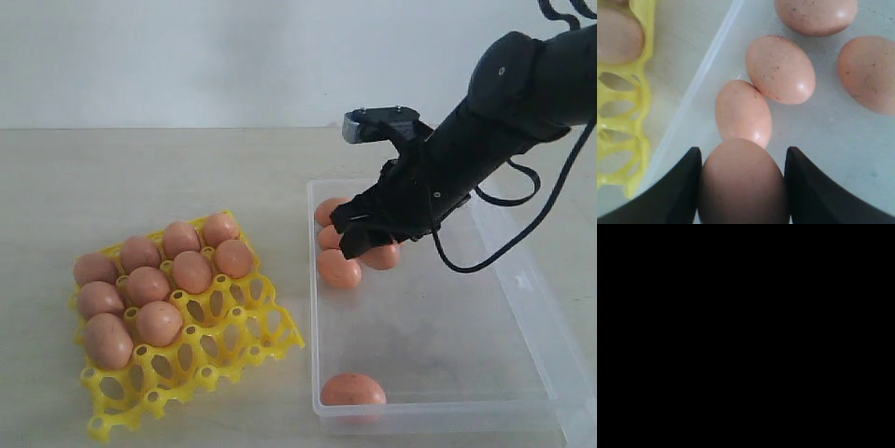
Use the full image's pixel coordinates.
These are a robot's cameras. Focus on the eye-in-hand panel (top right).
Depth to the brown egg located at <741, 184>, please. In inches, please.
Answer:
3.5in
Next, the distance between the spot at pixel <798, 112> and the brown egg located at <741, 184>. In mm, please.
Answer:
114mm
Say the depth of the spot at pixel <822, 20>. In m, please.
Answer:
0.149m
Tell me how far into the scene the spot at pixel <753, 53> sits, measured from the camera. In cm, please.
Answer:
16.5cm
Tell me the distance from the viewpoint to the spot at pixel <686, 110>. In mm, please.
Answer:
219mm
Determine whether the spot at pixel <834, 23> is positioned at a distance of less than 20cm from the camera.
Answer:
yes
